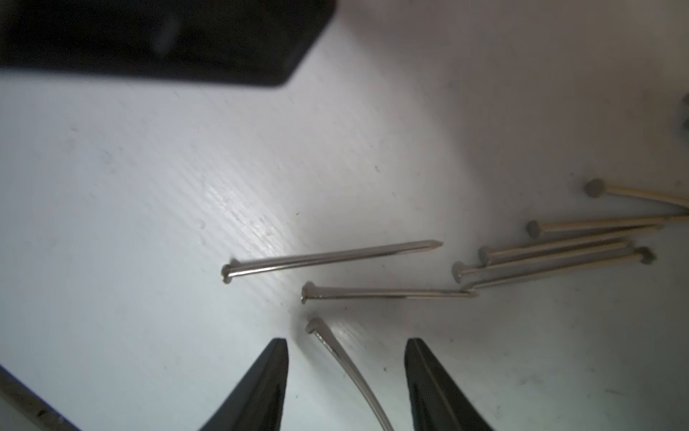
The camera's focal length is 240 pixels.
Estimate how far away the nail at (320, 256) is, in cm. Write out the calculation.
Real span ≈ 7.9 cm
Opposite edges: (221, 273), (415, 241)
Span in the image = √((415 - 221)² + (273 - 241)²) = 197 px
Depth = focal length × real span / span in the image = 240 × 7.9 / 197 = 9.6 cm
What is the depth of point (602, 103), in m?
0.088
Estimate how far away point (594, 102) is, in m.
0.088
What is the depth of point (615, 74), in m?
0.087
